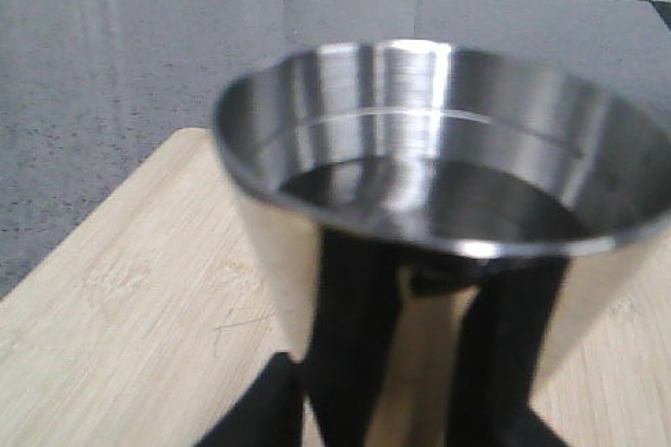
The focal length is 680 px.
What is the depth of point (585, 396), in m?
0.194
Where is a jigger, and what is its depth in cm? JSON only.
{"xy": [450, 204], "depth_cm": 9.8}
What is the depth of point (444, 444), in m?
0.074
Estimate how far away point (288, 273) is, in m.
0.062
